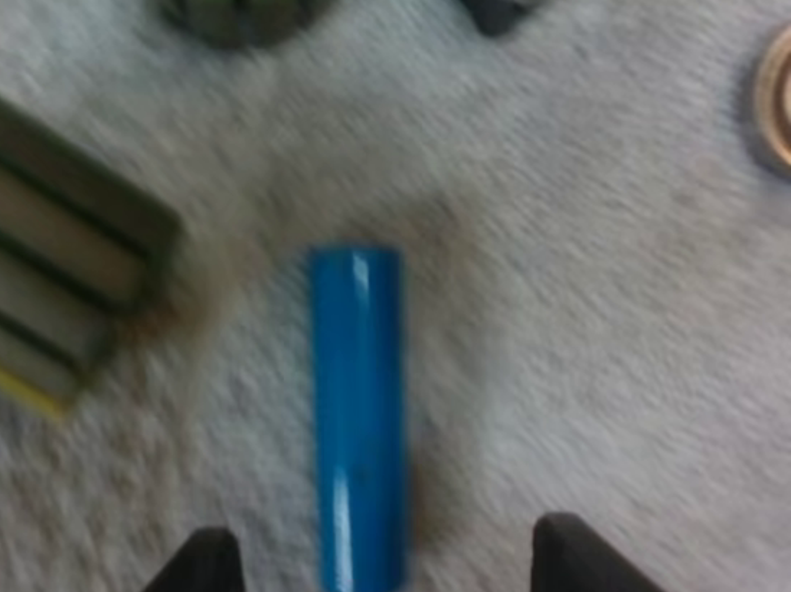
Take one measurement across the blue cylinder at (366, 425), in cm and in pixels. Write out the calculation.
Actual size ≈ 1.5 cm
Opposite edges: (315, 427), (402, 424)
Apparent size = √((402 − 315)² + (427 − 424)²) = 87 px
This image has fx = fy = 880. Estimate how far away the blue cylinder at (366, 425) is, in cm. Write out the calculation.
Distance from the camera = focal length × actual size ÷ apparent size = 880 × 1.5 ÷ 87 = 15.2 cm
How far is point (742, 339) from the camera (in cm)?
16.9
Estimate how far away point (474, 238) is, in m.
0.163
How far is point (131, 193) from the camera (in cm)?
13.7
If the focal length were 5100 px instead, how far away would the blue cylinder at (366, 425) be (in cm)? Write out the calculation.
Distance from the camera = focal length × actual size ÷ apparent size = 5100 × 1.5 ÷ 87 = 87.9 cm
